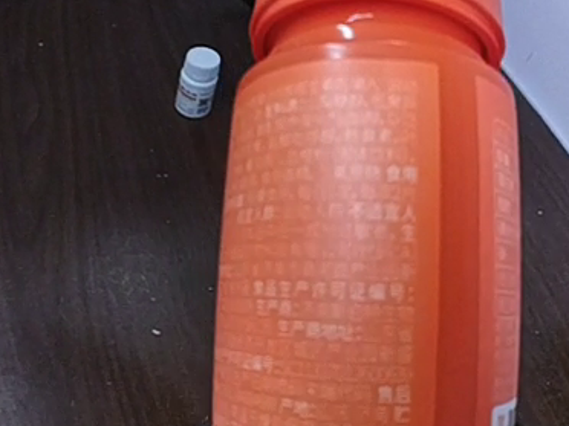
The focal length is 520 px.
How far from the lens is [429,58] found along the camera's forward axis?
71 millimetres

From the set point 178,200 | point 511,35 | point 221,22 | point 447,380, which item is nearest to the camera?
point 447,380

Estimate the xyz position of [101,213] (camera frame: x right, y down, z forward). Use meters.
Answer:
(-0.137, 0.001, 0.375)

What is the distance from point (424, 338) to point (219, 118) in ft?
1.379

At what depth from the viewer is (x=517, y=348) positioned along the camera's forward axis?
0.075 meters

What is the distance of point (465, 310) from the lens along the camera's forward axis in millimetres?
67

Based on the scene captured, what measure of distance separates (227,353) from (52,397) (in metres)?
0.268

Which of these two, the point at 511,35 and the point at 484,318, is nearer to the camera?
the point at 484,318

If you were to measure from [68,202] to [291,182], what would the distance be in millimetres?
341

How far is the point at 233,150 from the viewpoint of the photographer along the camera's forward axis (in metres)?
0.085

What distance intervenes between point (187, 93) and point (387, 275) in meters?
0.396

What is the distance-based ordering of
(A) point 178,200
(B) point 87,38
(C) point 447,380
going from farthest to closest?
(B) point 87,38 > (A) point 178,200 > (C) point 447,380

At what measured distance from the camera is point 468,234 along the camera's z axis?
0.068 metres

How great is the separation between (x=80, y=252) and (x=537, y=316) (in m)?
0.387

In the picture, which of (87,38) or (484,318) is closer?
(484,318)

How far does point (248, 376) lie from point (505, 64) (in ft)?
2.492

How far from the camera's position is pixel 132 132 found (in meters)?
0.427

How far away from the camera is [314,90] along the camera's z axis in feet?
0.240

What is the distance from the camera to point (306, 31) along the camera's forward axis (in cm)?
8.1

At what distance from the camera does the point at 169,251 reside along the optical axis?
37.3 centimetres

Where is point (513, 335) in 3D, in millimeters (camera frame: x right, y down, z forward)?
(34, 19, 73)

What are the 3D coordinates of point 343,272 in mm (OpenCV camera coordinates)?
(8, 8, 67)

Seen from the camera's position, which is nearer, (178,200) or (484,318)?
(484,318)
